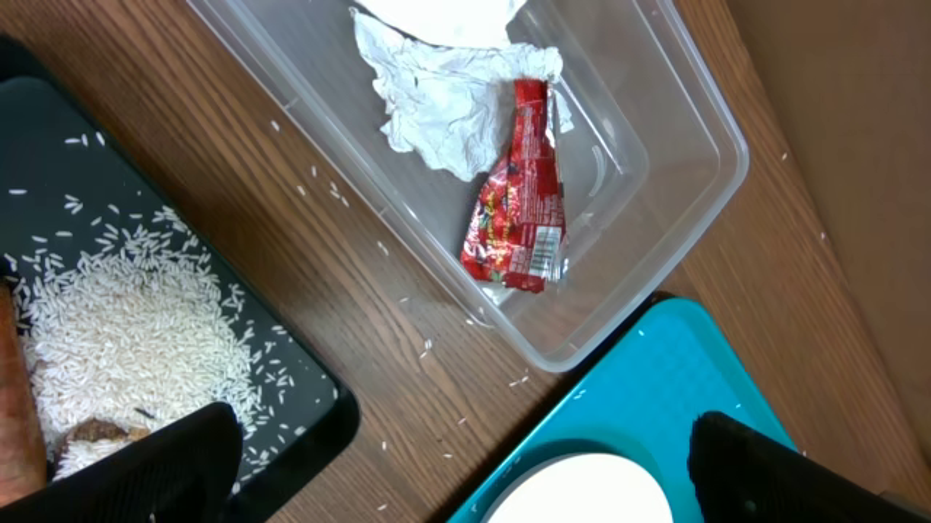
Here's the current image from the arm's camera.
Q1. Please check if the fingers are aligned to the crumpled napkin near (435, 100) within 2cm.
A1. Nope

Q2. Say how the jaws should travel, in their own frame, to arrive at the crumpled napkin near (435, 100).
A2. 1.9cm to the left; 3.3cm up; 24.2cm forward

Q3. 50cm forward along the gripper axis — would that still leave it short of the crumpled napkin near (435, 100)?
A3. Nope

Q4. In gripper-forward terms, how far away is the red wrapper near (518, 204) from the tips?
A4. About 22.6cm

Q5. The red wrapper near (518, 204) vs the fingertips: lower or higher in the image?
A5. Higher

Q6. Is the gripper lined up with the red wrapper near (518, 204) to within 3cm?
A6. Nope

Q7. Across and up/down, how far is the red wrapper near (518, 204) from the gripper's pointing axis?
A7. 3.4cm to the right; 3.0cm down

